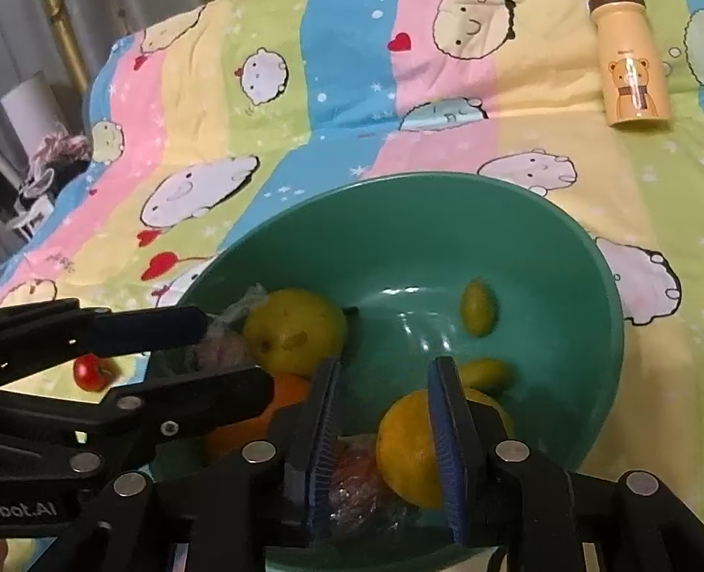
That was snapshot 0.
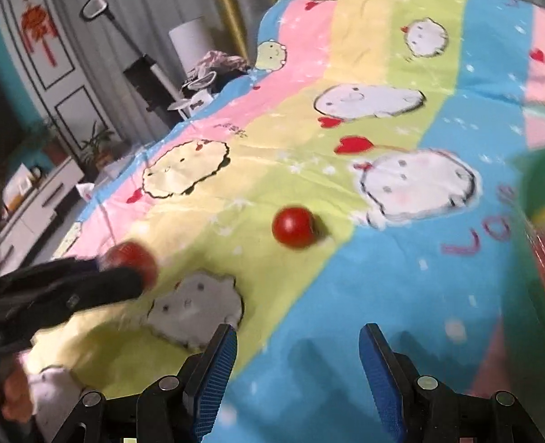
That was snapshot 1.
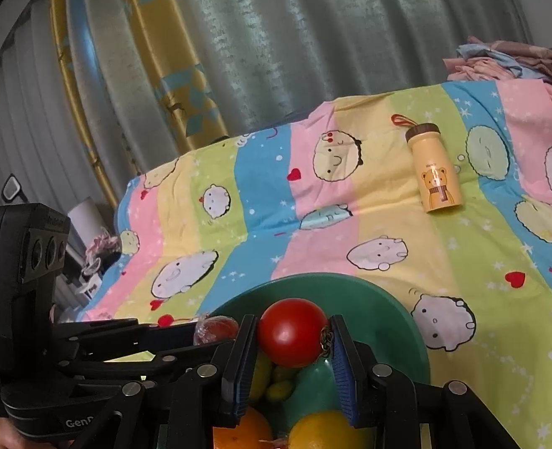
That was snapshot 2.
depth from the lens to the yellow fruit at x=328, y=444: 110 mm
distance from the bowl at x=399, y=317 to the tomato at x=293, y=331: 91 mm
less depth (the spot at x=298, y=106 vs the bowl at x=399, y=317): the bowl at x=399, y=317
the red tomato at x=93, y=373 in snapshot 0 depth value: 288 mm
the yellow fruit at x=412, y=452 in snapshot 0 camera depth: 152 mm
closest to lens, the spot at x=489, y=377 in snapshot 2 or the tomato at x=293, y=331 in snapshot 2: the tomato at x=293, y=331 in snapshot 2
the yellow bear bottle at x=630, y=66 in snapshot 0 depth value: 301 mm
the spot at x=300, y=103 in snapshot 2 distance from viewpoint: 852 mm
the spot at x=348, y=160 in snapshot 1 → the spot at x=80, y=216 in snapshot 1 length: 426 mm
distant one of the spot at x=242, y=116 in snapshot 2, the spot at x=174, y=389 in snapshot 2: the spot at x=242, y=116 in snapshot 2
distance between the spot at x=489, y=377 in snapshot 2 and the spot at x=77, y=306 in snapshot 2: 2464 mm
